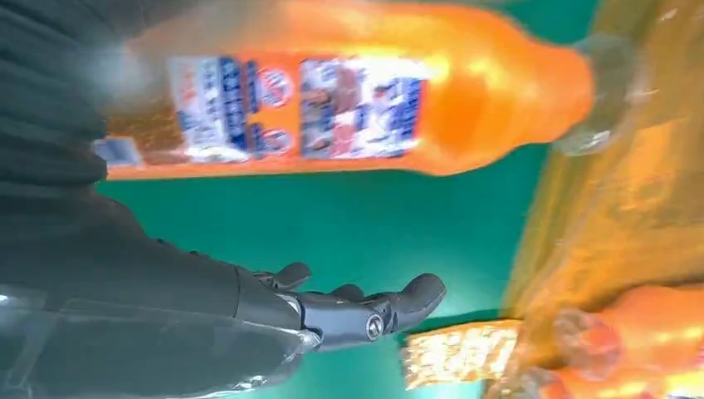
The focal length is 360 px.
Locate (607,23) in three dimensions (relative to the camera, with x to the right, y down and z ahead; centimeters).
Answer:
(13.8, -9.7, 19.2)

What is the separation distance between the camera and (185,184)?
0.233 meters

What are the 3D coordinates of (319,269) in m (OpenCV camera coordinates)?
(-0.027, 0.055, 0.293)

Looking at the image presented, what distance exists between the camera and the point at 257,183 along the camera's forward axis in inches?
9.33

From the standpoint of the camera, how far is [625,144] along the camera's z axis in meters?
0.241

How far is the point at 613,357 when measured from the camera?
30.6cm

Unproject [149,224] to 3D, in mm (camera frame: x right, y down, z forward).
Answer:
(-142, 16, 248)

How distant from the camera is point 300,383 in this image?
1.361ft

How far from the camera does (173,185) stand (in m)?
0.232

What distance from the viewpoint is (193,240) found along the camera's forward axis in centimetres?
26.1

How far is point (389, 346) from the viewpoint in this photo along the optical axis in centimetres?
37.8

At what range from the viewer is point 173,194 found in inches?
9.28
